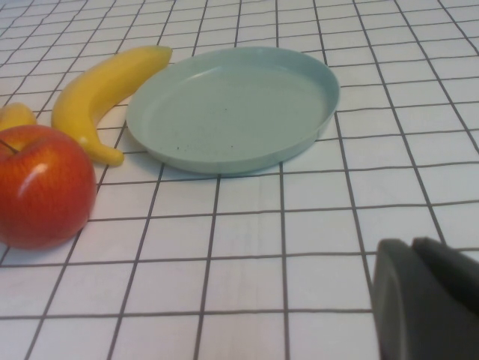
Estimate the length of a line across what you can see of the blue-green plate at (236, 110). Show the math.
Actual size: about 18.1 cm
Opposite edges: (126, 119), (337, 102)
Apparent size = sqrt((337 - 126)^2 + (119 - 102)^2) = 212 px
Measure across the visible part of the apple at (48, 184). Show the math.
Actual size: about 8.1 cm
Opposite edges: (48, 127), (48, 247)
Apparent size = 247 - 127 = 120 px
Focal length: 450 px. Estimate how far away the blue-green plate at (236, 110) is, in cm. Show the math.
Distance from the camera = focal length * actual size / apparent size = 450 * 18.1 / 212 = 38.4 cm
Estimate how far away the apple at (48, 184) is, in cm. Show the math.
Distance from the camera = focal length * actual size / apparent size = 450 * 8.1 / 120 = 30.4 cm
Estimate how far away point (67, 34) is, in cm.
60.2
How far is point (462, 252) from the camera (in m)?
0.270
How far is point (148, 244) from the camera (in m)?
0.307
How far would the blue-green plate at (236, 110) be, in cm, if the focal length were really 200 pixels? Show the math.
Distance from the camera = focal length * actual size / apparent size = 200 * 18.1 / 212 = 17.1 cm
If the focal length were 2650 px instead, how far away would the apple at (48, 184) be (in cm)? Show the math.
Distance from the camera = focal length * actual size / apparent size = 2650 * 8.1 / 120 = 178.9 cm
